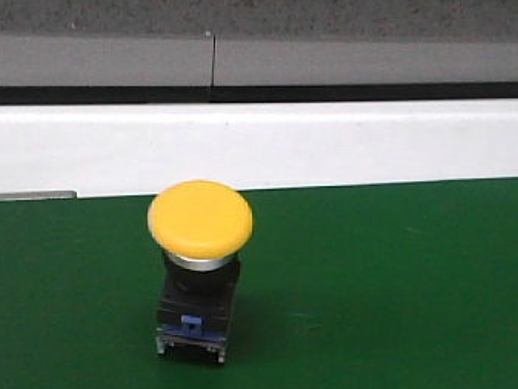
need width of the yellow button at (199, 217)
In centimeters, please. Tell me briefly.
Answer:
The yellow button at (199, 217): about 3.7 centimetres.
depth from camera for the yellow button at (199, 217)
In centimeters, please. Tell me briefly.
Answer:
Estimated at 26.8 centimetres.
